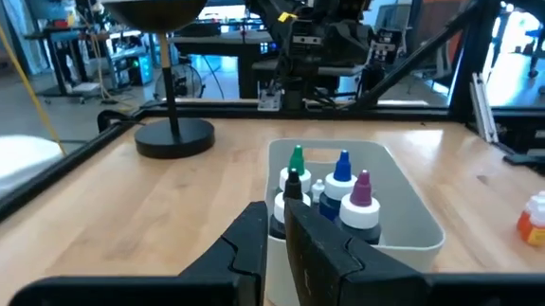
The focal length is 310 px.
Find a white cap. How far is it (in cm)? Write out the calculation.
Pixel: (358, 217)
Edges: (340, 210), (378, 214)
Apparent size = sqrt((378 - 340)**2 + (214 - 210)**2) = 38 px
Real size ~ 2.7 cm
Distance = focal length * real size / apparent size = 310 * 2.7 / 38 = 22.0 cm
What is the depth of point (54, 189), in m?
0.462
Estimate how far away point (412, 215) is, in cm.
27.7
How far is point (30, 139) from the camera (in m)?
1.323
